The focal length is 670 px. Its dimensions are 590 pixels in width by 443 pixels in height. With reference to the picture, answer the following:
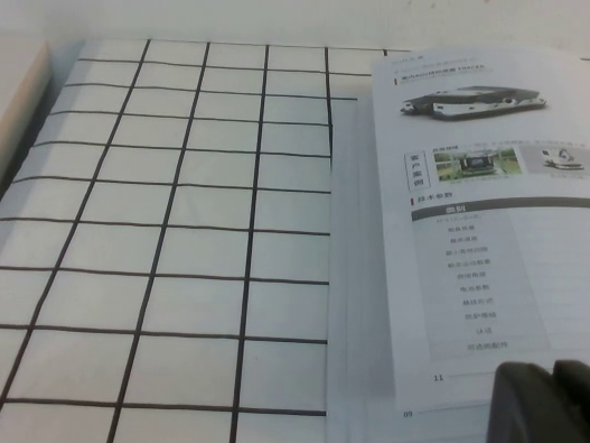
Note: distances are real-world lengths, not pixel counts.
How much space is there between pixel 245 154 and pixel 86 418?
20.9 centimetres

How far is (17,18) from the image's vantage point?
53.2 cm

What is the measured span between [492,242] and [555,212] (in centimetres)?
3.6

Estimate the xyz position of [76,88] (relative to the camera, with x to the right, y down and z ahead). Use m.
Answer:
(-0.158, -0.096, 0.491)

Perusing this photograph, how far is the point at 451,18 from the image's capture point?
1.760 ft

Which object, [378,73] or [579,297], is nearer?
[579,297]

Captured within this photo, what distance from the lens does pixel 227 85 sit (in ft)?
1.66

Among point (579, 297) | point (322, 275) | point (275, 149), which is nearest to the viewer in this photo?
point (579, 297)

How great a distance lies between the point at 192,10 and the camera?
52.8cm

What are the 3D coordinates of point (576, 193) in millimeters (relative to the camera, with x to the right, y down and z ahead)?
(135, -13, 330)

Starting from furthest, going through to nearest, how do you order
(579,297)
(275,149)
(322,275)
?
(275,149) > (322,275) > (579,297)

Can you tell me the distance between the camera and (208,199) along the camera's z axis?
401 mm

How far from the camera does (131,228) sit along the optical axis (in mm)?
377

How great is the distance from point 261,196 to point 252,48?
0.629 feet

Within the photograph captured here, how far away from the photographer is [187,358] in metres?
0.31

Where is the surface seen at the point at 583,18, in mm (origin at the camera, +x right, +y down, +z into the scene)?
(224, -158, 541)

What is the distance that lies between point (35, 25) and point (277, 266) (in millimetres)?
318

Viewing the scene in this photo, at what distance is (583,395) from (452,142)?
28.6 cm

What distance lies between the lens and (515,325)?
0.889 feet

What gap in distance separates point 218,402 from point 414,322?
9.1 cm

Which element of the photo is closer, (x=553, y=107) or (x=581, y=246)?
(x=581, y=246)

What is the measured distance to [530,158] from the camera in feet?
1.16

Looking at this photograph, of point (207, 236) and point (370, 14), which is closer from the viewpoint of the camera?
point (207, 236)
